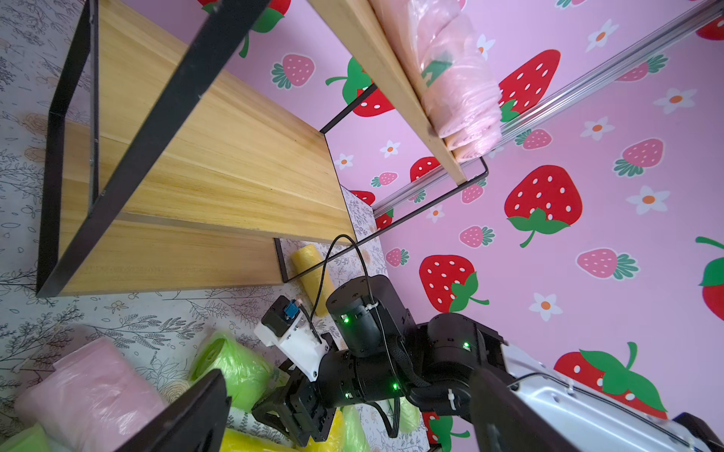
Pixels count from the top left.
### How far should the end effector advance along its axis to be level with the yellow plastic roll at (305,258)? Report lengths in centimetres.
34.8 centimeters

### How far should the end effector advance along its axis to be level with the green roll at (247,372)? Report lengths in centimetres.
13.9 centimeters

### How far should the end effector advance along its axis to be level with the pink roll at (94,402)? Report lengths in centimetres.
7.8 centimeters

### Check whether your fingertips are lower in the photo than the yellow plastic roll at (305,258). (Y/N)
Y

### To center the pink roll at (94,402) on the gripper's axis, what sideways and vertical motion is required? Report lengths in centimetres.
23.5 centimeters left, 14.3 centimeters down

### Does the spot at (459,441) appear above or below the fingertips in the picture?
below

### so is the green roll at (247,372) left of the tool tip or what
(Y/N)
Y

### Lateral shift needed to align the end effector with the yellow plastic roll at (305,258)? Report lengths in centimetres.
9.0 centimeters left

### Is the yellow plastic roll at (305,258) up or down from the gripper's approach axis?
down

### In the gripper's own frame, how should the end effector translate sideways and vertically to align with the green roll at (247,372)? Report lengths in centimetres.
12.7 centimeters left, 18.7 centimeters down

